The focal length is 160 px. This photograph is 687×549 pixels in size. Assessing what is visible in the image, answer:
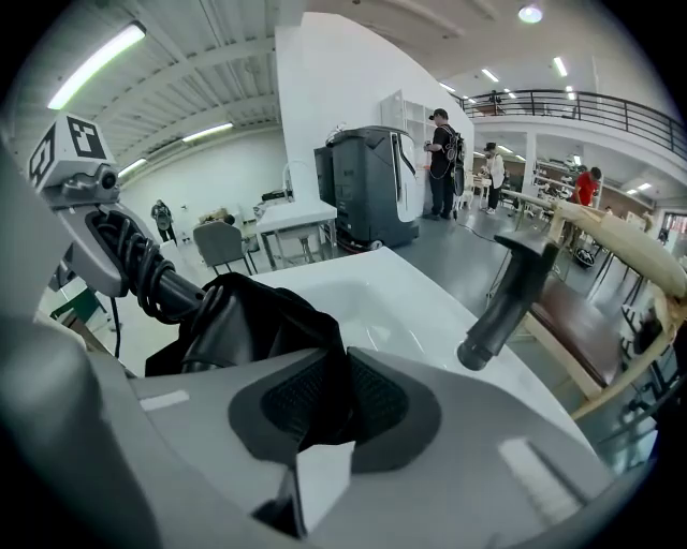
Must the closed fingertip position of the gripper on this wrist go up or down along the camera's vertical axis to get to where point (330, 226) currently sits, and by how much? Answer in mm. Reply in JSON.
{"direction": "up", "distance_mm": 324}

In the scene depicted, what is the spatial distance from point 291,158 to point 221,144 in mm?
3710

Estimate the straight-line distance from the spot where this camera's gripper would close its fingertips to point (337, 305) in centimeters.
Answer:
28.1

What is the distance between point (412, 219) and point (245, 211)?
14.451ft

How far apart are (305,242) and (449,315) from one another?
1.136 meters

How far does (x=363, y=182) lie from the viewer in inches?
46.54

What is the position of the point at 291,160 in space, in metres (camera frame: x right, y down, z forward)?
(-0.456, -1.062, 1.375)

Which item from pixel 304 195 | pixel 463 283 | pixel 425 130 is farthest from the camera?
pixel 425 130

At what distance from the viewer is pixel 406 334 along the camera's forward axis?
242mm

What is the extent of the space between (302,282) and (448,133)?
8.579 ft

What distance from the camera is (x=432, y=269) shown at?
1201mm

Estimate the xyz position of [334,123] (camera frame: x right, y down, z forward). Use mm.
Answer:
(-54, -1914, 1712)

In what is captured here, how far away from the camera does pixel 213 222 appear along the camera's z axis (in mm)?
1172

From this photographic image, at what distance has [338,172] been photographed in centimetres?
132.7

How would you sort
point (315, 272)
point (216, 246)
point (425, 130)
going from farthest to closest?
point (425, 130), point (216, 246), point (315, 272)

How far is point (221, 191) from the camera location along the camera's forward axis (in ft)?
11.646

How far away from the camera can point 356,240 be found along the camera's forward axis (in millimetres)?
1445

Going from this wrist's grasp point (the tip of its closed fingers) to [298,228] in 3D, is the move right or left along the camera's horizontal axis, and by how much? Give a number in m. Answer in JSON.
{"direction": "left", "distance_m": 0.247}

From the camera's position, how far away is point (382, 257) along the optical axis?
17.02 inches

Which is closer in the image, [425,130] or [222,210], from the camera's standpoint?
[425,130]

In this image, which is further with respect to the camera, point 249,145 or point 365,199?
point 249,145

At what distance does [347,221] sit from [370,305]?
1.221m

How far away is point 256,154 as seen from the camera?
347.2 cm

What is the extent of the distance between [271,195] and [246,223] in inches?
93.66

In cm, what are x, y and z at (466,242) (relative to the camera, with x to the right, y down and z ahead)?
(143.8, -30.2, 154.7)

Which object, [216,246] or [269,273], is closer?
[269,273]

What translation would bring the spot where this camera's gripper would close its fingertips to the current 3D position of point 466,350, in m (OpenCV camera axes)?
(0.178, 0.055, 0.065)
